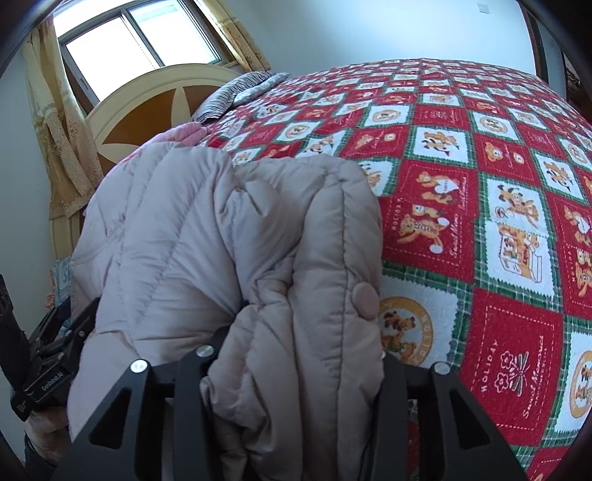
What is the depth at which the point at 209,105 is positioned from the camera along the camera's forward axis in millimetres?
948

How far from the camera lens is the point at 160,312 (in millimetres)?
98

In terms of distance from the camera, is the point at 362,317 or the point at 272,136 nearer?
the point at 362,317

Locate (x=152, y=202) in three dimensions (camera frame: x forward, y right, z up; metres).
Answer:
(0.119, -0.084, 0.031)

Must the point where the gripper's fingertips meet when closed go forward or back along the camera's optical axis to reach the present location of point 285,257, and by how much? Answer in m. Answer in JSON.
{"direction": "back", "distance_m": 0.030}

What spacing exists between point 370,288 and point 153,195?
5.16 inches

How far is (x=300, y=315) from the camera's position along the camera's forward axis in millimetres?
82

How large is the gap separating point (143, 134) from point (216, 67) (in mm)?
736

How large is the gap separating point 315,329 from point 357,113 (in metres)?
0.405

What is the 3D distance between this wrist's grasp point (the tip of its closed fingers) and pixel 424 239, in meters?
0.119

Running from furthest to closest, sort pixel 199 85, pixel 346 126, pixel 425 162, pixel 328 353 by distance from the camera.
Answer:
1. pixel 199 85
2. pixel 346 126
3. pixel 425 162
4. pixel 328 353

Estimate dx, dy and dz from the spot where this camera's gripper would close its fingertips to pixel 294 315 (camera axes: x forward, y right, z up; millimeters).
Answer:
(-45, 1, 13)

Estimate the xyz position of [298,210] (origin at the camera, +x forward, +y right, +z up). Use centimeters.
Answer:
(10.7, 0.4, 2.0)

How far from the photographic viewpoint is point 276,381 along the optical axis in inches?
2.54

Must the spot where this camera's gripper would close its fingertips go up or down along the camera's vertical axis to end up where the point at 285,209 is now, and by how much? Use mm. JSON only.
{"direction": "up", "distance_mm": 56}

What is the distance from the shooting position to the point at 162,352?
8.8 cm

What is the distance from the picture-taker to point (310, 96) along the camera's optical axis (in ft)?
1.871

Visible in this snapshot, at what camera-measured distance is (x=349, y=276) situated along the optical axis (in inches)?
3.44

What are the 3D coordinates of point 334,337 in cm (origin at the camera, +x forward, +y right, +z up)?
(7.4, 1.6, -3.0)

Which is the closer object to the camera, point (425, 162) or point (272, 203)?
point (272, 203)

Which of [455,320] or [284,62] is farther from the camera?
[284,62]

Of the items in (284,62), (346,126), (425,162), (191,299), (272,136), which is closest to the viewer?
(191,299)

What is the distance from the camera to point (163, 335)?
0.093 metres

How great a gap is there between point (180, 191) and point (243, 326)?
0.084 m

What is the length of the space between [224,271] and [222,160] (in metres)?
0.065

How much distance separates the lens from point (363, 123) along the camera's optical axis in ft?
1.036

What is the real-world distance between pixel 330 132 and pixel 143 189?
0.315 metres
